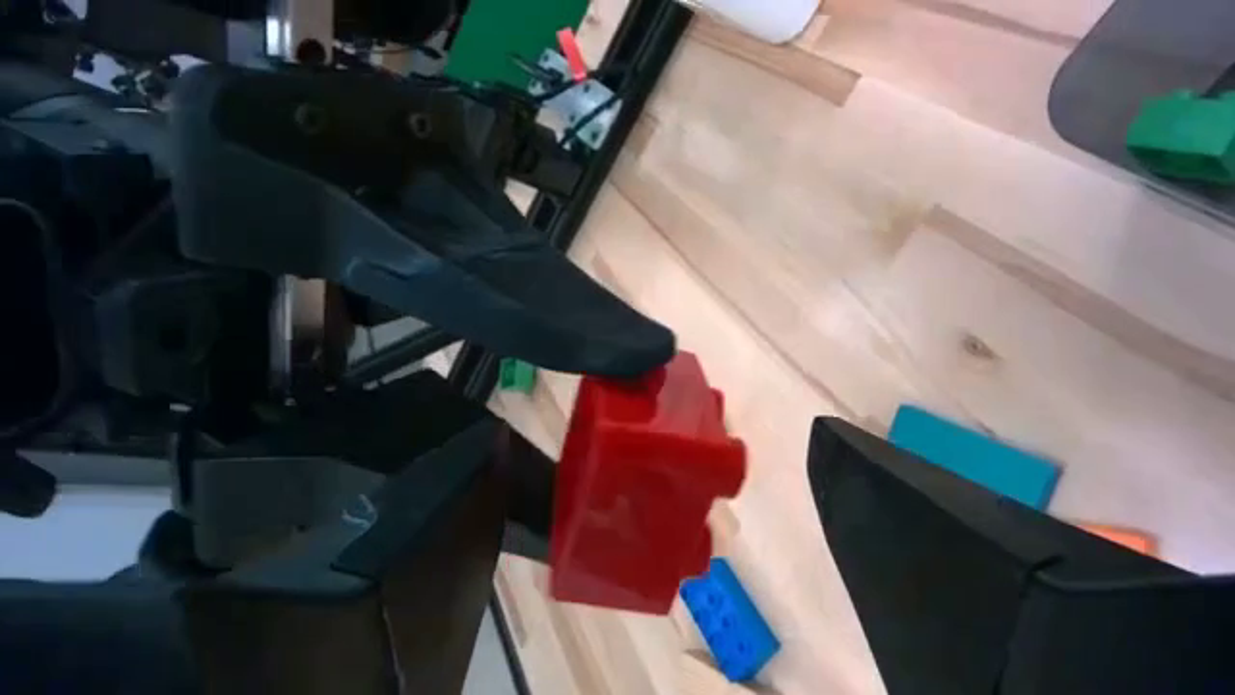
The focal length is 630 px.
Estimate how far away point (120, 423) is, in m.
0.13
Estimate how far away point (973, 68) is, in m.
0.33
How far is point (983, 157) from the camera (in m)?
0.32
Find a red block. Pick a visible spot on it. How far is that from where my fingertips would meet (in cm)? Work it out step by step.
Where the fingertips would meet: pixel (676, 453), depth ≈ 10.9 cm
Red block: pixel (637, 485), depth ≈ 8.3 cm
Forward = object depth − fingertip depth = 8.3 − 10.9 = -2.6 cm
Right of the fingertips ≈ -0.8 cm
Down from the fingertips ≈ 0.0 cm
Total distance = √(forward² + right² + down²) = √((-2.6)² + (-0.8)² + 0.0²) = 2.7 cm
